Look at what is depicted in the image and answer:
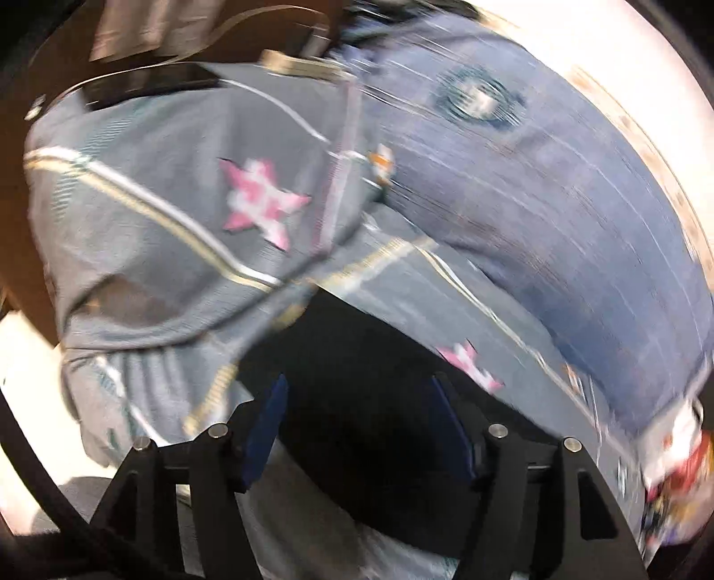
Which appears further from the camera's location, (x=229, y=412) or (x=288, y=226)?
(x=288, y=226)

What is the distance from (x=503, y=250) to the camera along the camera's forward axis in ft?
1.395

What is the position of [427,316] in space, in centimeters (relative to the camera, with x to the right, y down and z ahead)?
(7.9, 1.1, 29.8)

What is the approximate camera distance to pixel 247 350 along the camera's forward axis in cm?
19.8

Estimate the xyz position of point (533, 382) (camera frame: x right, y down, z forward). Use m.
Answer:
(0.237, 0.101, 0.302)

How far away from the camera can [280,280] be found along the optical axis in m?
0.245

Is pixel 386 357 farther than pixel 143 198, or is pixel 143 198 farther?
pixel 386 357

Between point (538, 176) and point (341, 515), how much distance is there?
0.535 meters

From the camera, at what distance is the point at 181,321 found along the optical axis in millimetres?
175

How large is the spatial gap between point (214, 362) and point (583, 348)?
24.65 inches

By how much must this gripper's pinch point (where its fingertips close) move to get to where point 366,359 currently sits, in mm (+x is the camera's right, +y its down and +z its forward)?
(8, 7, 81)

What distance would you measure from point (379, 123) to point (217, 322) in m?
0.431

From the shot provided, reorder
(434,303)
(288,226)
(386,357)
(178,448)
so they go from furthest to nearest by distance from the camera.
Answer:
1. (434,303)
2. (288,226)
3. (386,357)
4. (178,448)

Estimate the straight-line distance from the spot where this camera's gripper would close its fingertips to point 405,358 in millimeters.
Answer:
98

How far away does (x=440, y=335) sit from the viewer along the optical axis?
0.932 feet

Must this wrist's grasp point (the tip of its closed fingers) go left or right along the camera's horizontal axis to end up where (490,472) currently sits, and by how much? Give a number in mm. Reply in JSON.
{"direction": "right", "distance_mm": 36}

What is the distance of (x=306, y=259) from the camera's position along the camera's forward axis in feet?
0.884

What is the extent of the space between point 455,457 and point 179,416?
169 millimetres

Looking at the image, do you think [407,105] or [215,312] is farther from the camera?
[407,105]

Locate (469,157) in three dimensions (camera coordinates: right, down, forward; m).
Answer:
(0.194, -0.254, 0.390)

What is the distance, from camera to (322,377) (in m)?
0.196

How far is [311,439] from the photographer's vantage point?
0.169m

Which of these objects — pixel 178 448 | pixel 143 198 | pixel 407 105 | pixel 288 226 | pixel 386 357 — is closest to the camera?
pixel 178 448

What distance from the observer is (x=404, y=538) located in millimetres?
139

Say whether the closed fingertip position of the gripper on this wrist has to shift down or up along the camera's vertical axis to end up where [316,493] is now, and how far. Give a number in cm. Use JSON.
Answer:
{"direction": "down", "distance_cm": 9.0}

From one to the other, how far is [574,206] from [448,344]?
1.218 feet

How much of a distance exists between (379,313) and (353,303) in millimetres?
28
